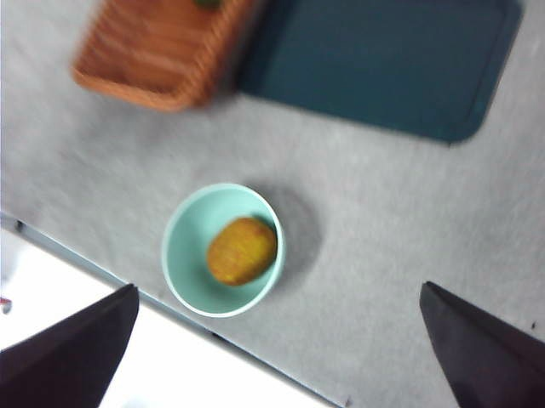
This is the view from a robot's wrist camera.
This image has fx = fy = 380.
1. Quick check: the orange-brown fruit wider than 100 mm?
no
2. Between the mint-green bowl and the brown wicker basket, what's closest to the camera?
mint-green bowl
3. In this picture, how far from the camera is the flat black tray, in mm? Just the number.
390
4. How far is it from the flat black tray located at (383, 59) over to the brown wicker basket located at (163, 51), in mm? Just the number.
274
